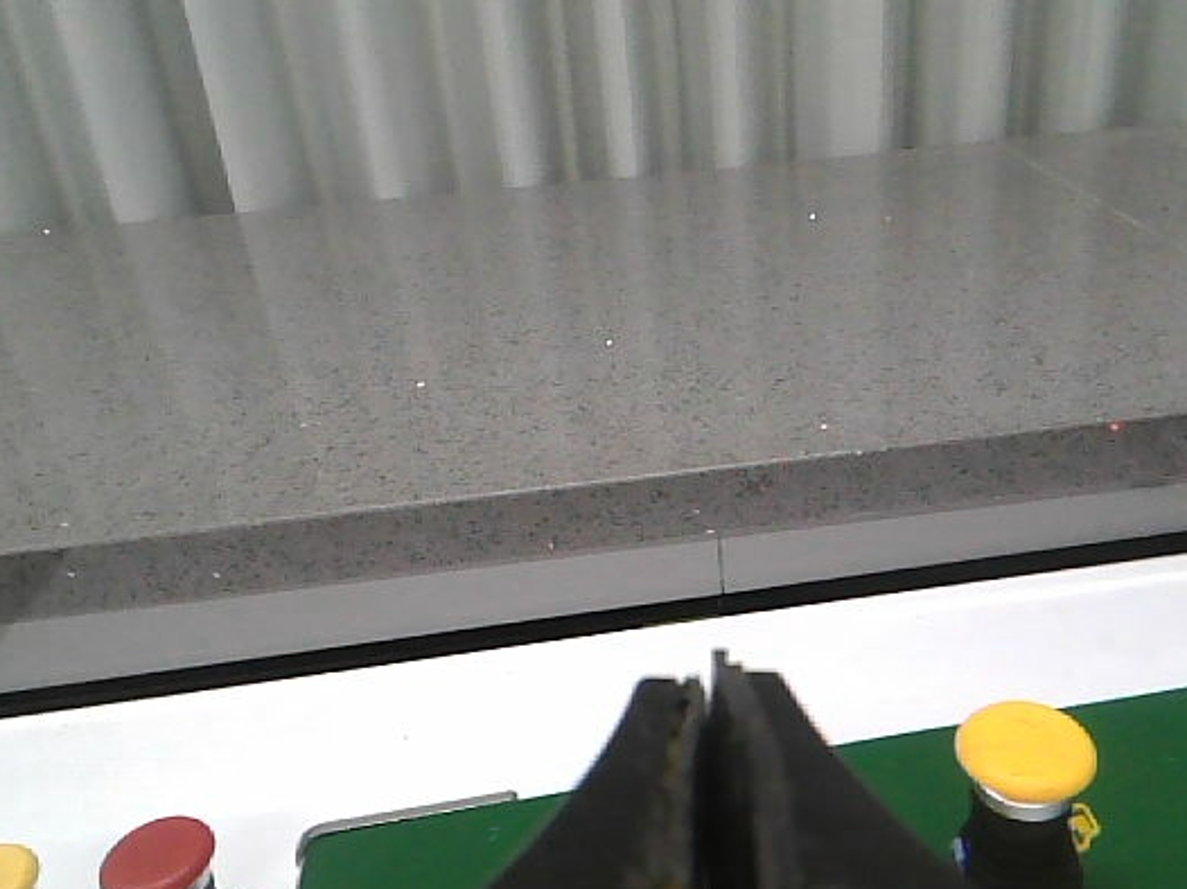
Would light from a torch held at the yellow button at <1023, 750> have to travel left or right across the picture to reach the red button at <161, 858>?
Left.
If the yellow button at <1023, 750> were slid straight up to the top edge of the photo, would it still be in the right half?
Yes.
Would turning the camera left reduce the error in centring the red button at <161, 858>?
Yes.
